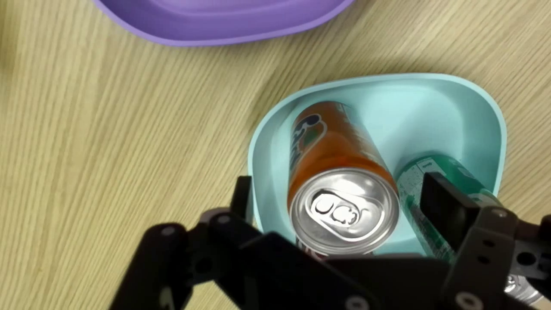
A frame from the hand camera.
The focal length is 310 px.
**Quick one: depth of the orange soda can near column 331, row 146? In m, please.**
0.163 meters

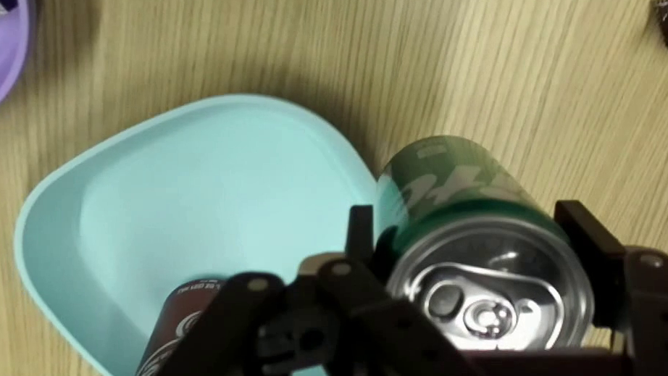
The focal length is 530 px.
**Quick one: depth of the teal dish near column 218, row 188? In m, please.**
0.288 meters

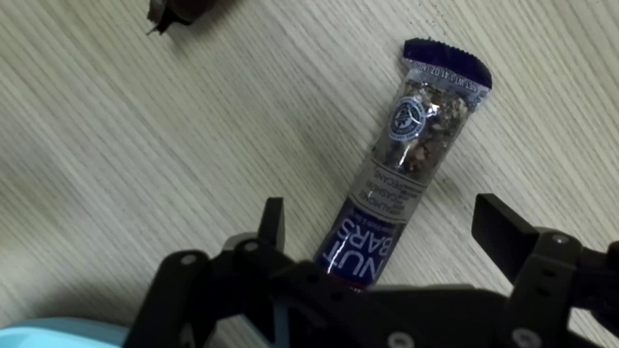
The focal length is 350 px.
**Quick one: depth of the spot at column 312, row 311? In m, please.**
0.082 meters

